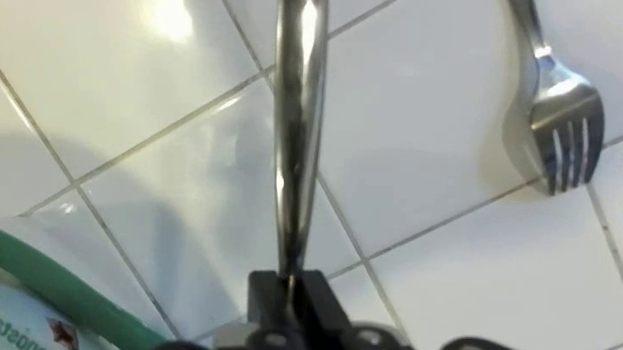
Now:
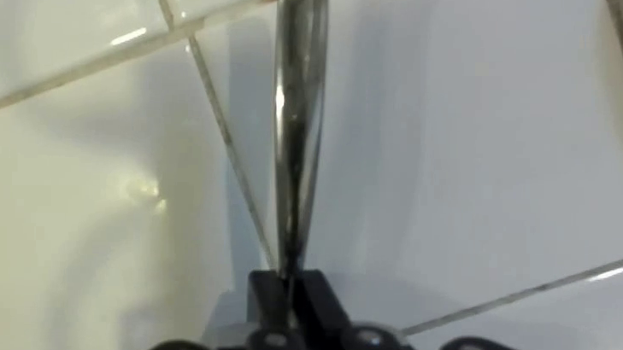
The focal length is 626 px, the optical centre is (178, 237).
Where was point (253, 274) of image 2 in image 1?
on the gripper
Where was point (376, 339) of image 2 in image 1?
on the gripper
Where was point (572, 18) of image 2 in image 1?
out of view
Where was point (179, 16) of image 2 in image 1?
out of view
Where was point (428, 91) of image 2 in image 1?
out of view
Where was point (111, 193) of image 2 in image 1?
out of view
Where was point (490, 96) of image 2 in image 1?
out of view
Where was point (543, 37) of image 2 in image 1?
out of view
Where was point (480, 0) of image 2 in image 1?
out of view
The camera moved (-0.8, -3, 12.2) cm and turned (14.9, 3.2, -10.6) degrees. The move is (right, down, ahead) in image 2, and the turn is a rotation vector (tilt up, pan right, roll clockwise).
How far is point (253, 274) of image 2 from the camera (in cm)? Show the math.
Same point in image 1: it moves with the camera, so can't triangulate
Depth by eye ≈ 16.6 cm
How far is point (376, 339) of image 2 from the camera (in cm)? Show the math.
Same point in image 1: it moves with the camera, so can't triangulate
Depth by eye ≈ 12.8 cm
